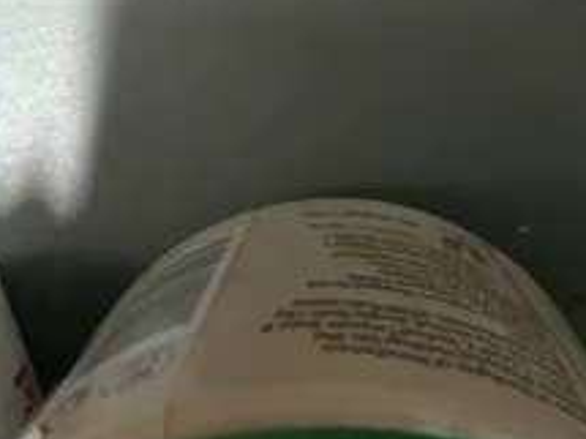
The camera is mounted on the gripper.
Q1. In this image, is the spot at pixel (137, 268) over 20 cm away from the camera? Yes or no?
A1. no

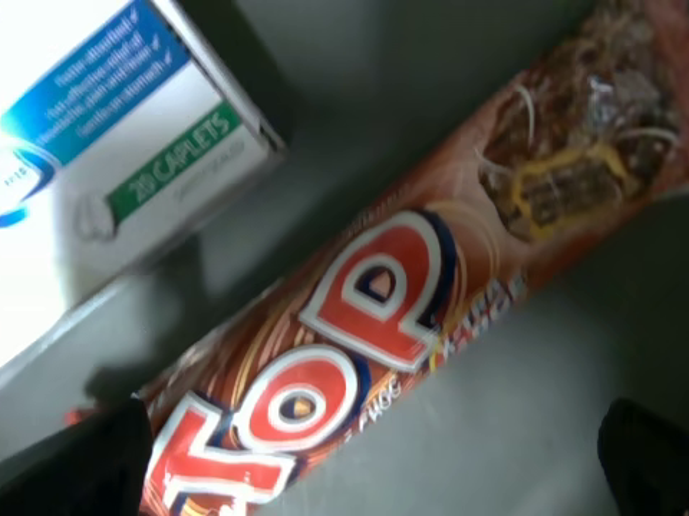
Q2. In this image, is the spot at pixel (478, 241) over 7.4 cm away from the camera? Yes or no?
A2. yes

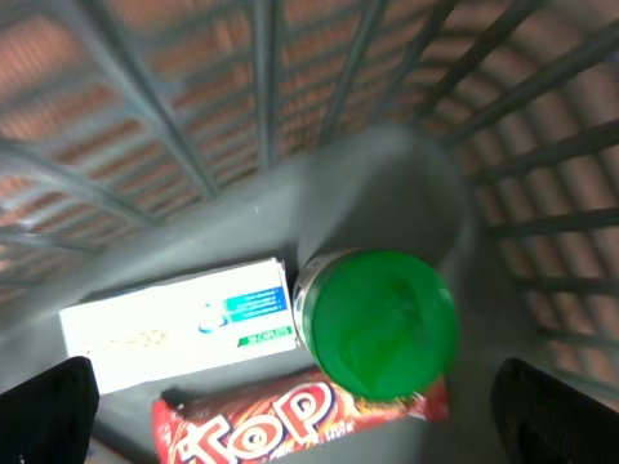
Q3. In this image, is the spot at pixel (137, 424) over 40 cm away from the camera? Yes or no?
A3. no

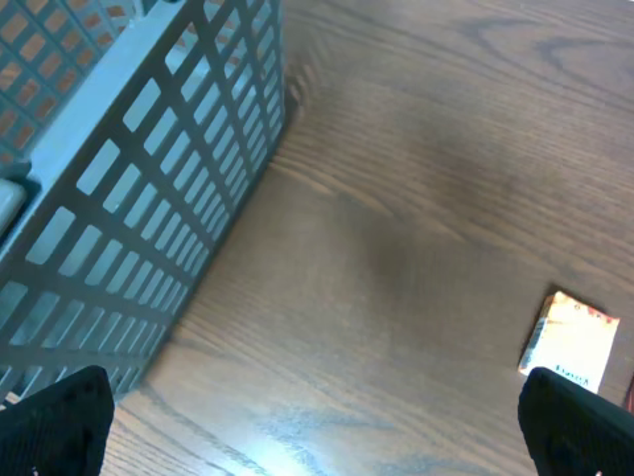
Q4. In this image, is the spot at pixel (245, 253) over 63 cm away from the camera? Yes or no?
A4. no

